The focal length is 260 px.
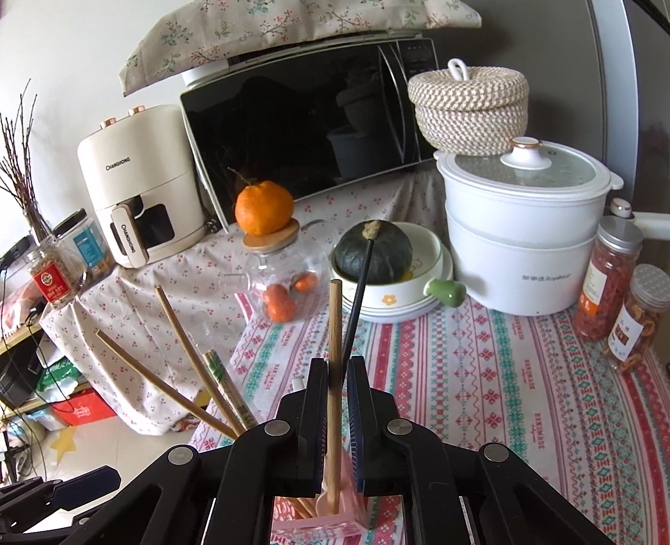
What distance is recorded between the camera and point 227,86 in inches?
15.18

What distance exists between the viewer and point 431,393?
315 mm

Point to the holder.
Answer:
(347, 496)

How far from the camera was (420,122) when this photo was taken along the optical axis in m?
0.377

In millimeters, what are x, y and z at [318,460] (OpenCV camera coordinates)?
(-4, 43, 66)

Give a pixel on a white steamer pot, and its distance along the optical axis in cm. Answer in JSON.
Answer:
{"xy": [523, 234], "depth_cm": 28.2}

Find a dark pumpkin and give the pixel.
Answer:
(375,251)

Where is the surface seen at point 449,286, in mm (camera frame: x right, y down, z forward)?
(132, 6, 345)

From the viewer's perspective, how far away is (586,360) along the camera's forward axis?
0.274m

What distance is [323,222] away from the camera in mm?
491

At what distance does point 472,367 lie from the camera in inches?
12.82

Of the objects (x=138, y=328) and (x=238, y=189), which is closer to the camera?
(x=238, y=189)

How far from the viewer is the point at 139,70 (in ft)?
0.938

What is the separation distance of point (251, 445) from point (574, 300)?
42.3 centimetres

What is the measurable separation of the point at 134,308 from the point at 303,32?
61.4 centimetres

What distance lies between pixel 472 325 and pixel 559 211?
0.611 ft

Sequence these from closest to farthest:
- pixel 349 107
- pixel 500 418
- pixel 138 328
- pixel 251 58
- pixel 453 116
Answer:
pixel 500 418
pixel 453 116
pixel 251 58
pixel 349 107
pixel 138 328

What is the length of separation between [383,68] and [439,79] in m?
0.160

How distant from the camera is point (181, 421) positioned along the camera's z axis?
0.662 metres

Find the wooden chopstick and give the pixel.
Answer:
[333,335]

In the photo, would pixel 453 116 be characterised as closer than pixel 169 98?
Yes
